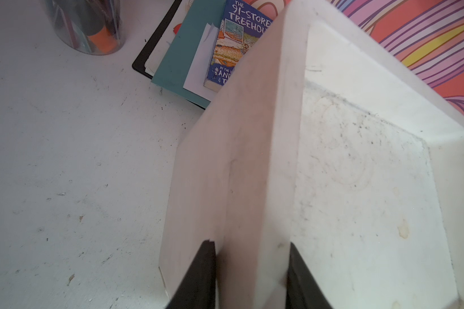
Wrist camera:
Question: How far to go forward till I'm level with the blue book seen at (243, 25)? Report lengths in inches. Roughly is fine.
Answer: 15 inches

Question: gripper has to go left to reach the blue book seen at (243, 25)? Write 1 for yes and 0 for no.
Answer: 1

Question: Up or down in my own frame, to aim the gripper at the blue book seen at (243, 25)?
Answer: up

